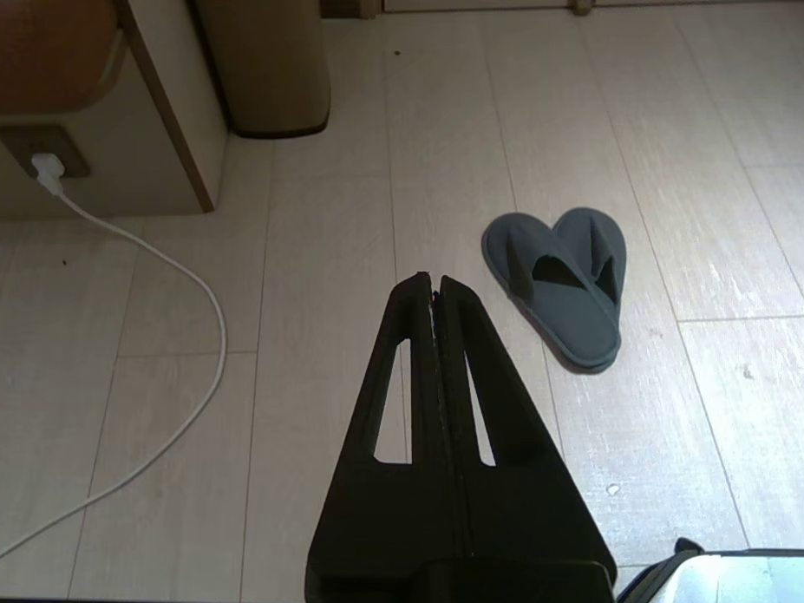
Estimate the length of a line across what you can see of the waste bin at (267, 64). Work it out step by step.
Physical span ≈ 16.7 cm
Endpoints: (217, 72), (326, 57)
Span in pixels = √((326 − 217)² + (72 − 57)²) = 110 px
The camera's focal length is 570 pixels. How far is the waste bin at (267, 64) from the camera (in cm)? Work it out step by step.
Depth = focal length × physical span ÷ span in pixels = 570 × 16.7 ÷ 110 = 86.5 cm
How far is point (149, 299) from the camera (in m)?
0.821
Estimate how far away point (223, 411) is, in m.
0.739
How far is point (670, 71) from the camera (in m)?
1.037
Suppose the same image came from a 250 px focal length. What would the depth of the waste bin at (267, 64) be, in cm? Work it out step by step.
Depth = focal length × physical span ÷ span in pixels = 250 × 16.7 ÷ 110 = 38.0 cm
